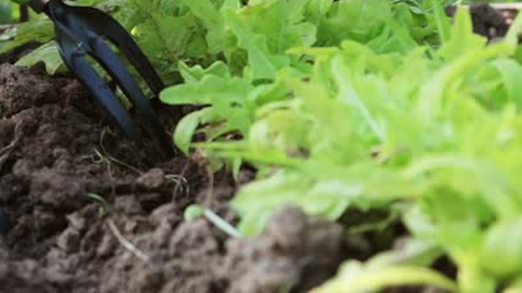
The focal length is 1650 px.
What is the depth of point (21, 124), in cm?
107.2
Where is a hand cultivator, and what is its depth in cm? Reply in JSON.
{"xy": [84, 30], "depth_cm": 106.9}
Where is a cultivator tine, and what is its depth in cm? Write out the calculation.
Position in the image: (111, 69)
Endpoints: (52, 4), (164, 156)
Apparent size = sqrt((164 - 52)^2 + (156 - 4)^2) = 189 px
Real size ≈ 12.1 cm
Distance from the camera = focal length * real size / apparent size = 1650 * 12.1 / 189 = 105.6 cm
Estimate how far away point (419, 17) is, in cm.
114.4
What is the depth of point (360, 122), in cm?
90.9
